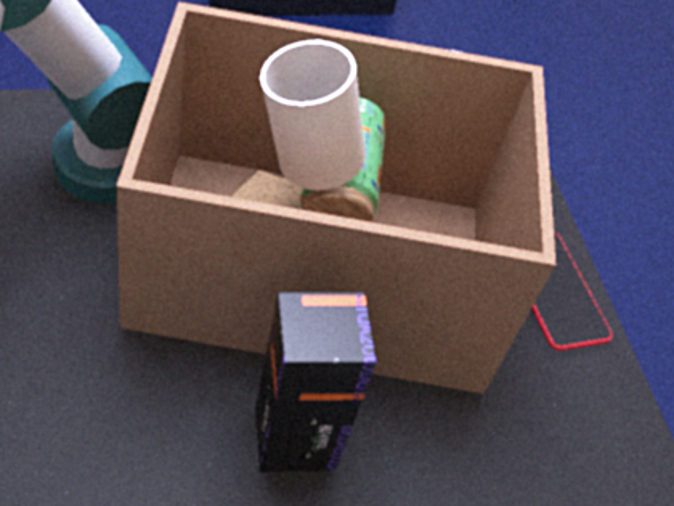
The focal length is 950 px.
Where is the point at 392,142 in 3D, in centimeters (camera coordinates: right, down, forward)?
(6.2, -12.5, 107.9)

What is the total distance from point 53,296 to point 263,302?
0.775 ft

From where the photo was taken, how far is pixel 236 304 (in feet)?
3.017

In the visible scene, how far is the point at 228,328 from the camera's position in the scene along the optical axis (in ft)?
3.128

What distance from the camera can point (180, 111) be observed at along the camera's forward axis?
1.065 m

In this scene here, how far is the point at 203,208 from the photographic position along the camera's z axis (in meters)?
0.814

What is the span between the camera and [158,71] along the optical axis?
897mm

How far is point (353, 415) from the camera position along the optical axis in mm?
831

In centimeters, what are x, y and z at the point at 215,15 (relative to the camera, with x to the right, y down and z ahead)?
(-12.4, -24.3, 96.2)

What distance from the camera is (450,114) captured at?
1.039 m

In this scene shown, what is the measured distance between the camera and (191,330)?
96.2 centimetres

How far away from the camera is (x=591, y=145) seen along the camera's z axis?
2.660 m

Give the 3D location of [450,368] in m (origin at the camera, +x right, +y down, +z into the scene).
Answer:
(0.112, 0.115, 0.968)
